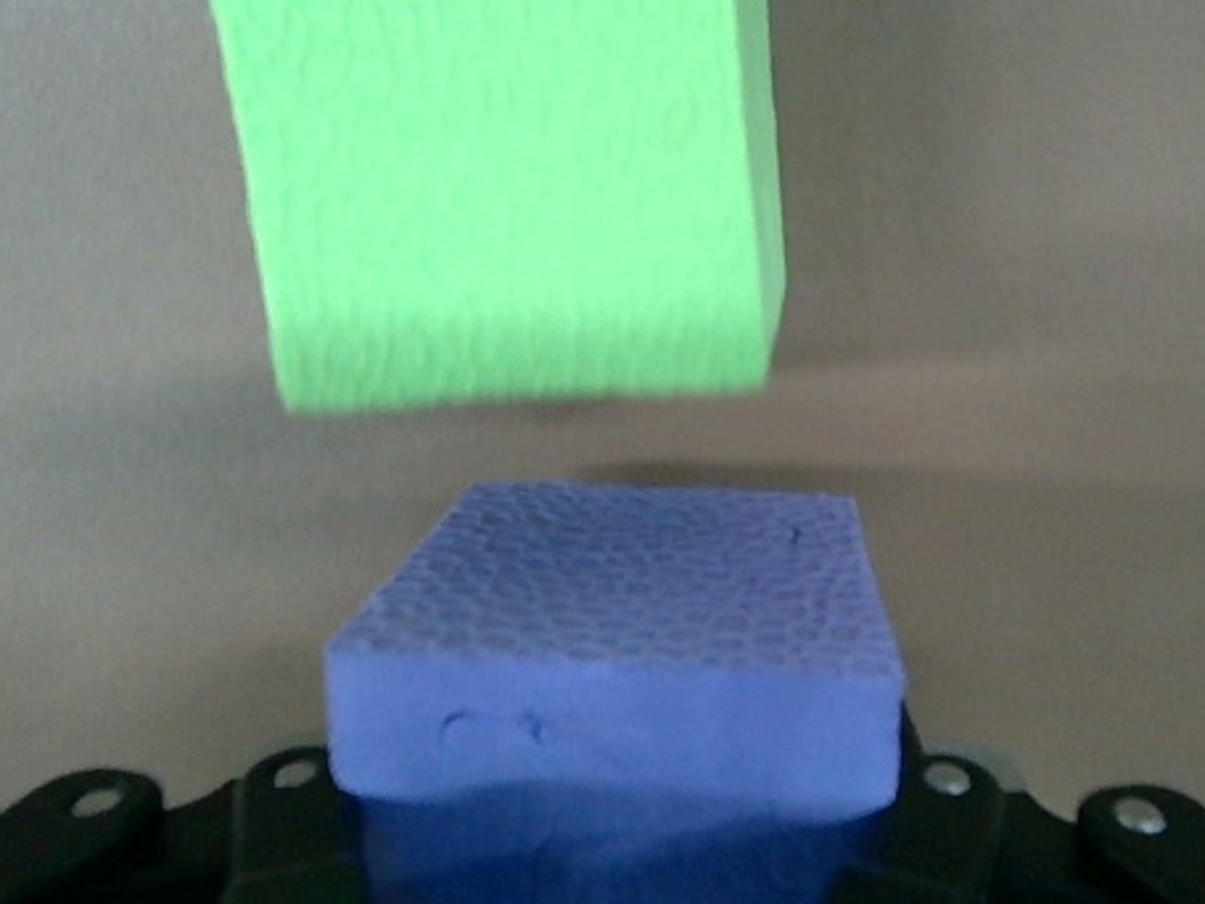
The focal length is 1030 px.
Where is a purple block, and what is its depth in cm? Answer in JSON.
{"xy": [688, 643], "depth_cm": 10.4}
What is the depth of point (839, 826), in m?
0.10
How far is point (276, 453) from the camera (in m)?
0.18
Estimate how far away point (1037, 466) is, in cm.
18.0
